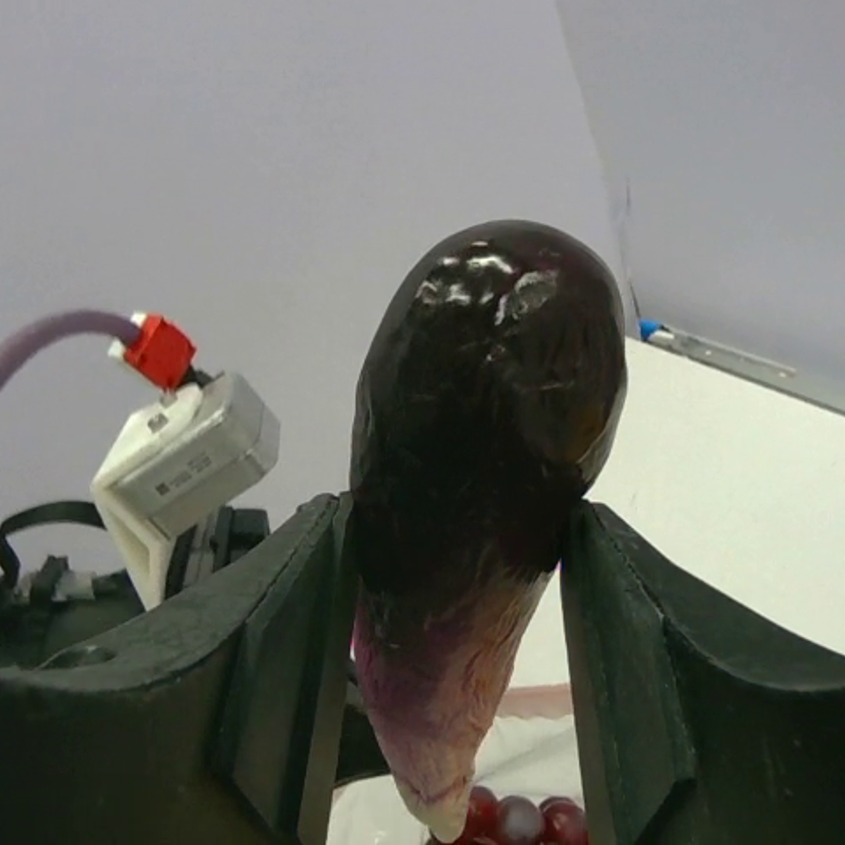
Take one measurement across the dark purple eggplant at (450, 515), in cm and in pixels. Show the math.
Real span ≈ 3.9 cm
Endpoints: (351, 476), (559, 558)
Span in pixels = √((559 - 351)² + (558 - 476)²) = 224 px
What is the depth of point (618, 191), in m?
0.833
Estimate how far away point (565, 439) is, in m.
0.120
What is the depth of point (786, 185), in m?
0.649
